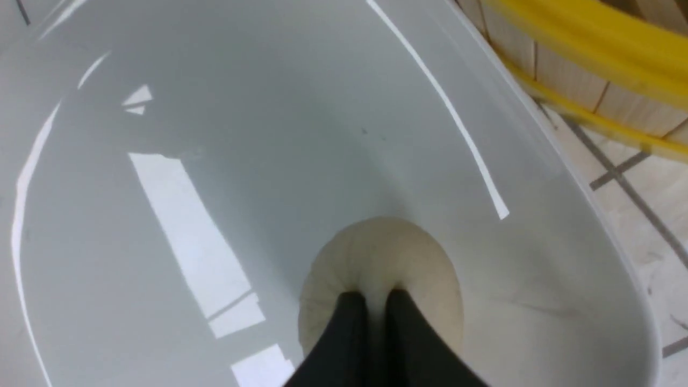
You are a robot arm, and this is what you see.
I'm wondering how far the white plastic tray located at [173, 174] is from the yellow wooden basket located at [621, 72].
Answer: 168 mm
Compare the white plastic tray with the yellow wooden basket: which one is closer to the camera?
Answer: the yellow wooden basket
